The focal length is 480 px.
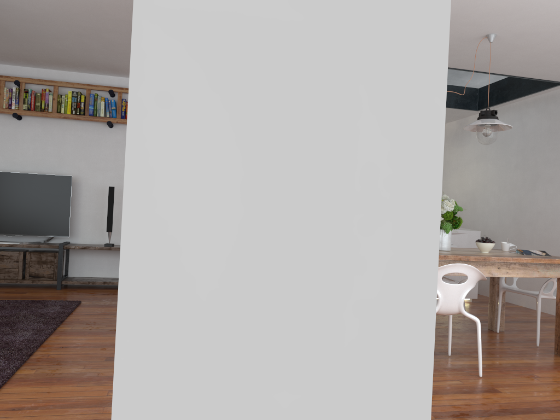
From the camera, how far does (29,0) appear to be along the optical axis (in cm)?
373

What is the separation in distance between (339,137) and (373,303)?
43cm

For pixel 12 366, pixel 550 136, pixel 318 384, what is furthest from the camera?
pixel 550 136

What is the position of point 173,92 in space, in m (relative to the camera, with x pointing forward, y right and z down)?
(1.11, -0.24, -0.27)

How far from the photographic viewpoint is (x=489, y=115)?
3897 millimetres

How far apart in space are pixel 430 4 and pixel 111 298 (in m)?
4.52

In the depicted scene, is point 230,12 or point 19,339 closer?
point 230,12

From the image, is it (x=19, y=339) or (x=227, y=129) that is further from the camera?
(x=19, y=339)

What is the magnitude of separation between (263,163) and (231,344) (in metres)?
0.43

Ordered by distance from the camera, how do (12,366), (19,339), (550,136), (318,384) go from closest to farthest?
(318,384), (12,366), (19,339), (550,136)

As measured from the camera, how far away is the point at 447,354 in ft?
11.6

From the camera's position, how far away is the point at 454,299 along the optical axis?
3050 millimetres

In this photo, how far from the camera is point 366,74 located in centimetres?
121

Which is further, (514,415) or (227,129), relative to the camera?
(514,415)

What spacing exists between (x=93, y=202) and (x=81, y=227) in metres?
0.32

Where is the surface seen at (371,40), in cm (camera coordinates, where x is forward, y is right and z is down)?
(122, 23, -43)

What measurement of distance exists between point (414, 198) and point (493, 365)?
2.60 metres

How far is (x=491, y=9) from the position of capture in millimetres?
3480

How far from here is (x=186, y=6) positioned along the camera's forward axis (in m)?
1.12

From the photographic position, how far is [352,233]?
1.21m

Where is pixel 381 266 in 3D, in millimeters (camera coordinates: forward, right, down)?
(1226, 257, 143)

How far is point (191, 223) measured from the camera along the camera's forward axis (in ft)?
3.68

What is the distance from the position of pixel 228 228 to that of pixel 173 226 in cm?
13
